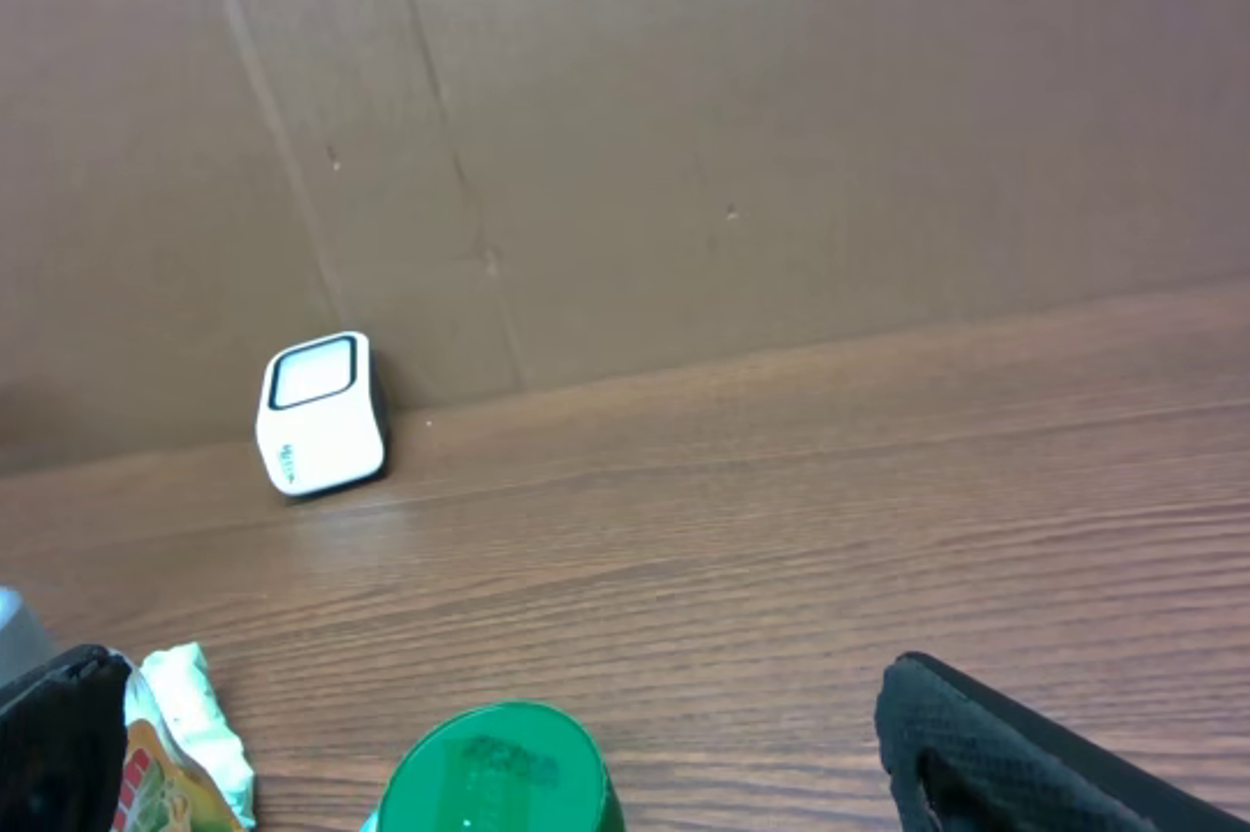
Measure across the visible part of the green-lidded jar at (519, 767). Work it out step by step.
Actual span ≈ 6.2 cm
Edge pixels: (397, 767), (606, 767)
Span in pixels = 606 - 397 = 209 px
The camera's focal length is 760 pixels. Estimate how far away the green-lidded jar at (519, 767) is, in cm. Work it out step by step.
Depth = focal length · actual span / span in pixels = 760 · 6.2 / 209 = 22.5 cm
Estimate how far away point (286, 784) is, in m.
0.333
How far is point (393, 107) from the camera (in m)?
0.574
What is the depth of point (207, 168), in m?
0.627
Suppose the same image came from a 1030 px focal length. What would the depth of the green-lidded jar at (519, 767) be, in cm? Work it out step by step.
Depth = focal length · actual span / span in pixels = 1030 · 6.2 / 209 = 30.6 cm
